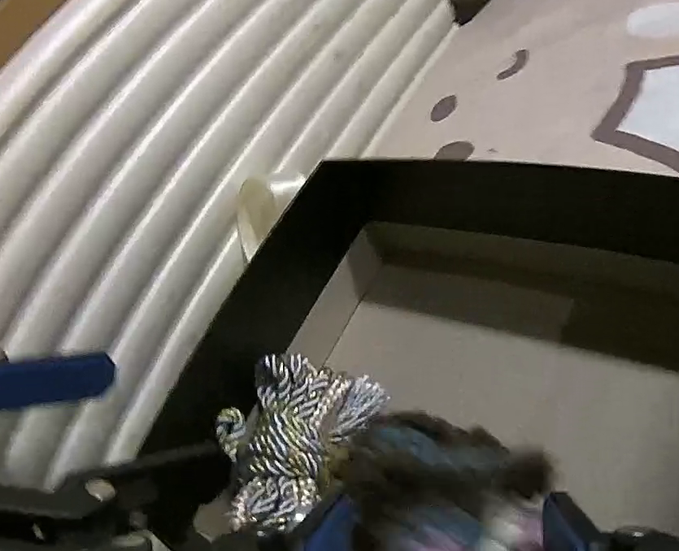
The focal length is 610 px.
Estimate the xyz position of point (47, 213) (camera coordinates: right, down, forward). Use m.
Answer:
(-0.128, -0.030, 0.241)

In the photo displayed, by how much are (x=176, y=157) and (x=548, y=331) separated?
193 mm

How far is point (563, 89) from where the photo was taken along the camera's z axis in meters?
0.328

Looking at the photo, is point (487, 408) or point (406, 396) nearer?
point (487, 408)

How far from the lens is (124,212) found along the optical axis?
0.890 ft

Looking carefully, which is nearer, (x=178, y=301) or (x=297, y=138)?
(x=178, y=301)

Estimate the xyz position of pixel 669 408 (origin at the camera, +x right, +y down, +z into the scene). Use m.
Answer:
(0.118, 0.046, 0.189)

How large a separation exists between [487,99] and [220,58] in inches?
6.46

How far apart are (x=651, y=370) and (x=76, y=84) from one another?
267 mm

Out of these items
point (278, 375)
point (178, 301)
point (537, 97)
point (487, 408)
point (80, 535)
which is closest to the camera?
point (80, 535)

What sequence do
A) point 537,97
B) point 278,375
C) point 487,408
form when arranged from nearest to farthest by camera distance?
1. point 487,408
2. point 278,375
3. point 537,97

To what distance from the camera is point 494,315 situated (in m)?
0.254

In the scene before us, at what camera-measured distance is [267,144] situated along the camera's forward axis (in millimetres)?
329

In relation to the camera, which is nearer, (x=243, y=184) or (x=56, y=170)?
(x=56, y=170)

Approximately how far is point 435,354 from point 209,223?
0.135 metres

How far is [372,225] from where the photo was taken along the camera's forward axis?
0.990 ft

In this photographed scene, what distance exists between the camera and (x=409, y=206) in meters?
0.273

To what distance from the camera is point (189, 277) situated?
303 millimetres

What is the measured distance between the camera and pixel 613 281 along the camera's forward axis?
8.74 inches

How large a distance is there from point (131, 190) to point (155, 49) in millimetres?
69

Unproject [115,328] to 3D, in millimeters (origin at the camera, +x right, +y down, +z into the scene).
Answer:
(-108, 22, 274)

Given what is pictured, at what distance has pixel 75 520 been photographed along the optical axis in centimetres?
11.5

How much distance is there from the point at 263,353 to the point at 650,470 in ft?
0.569
